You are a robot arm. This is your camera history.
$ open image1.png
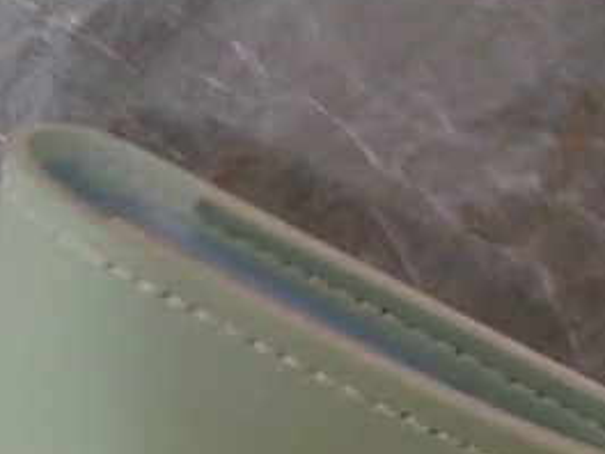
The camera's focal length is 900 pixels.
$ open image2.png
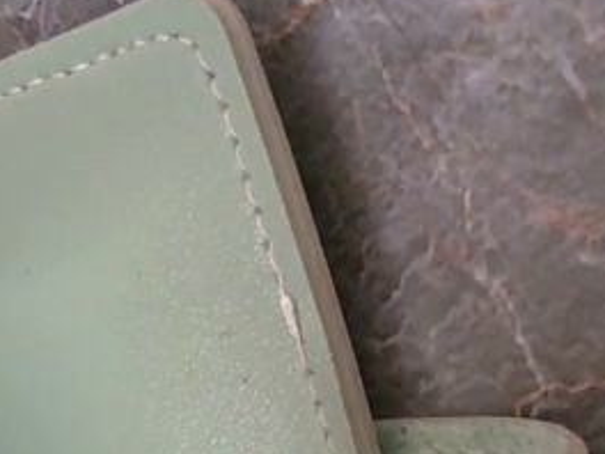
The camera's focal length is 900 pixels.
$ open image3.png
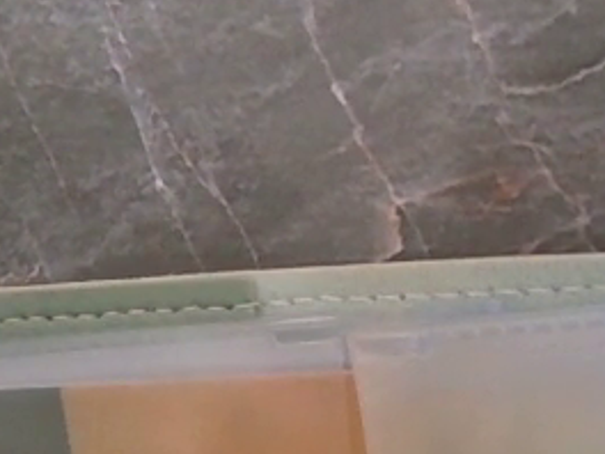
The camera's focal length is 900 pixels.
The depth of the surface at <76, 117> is 10 cm.
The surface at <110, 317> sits 10 cm from the camera.
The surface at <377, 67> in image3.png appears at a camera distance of 9 cm.
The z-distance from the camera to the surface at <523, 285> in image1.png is 9 cm.
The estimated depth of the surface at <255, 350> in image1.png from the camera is 8 cm.
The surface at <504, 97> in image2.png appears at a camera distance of 7 cm.
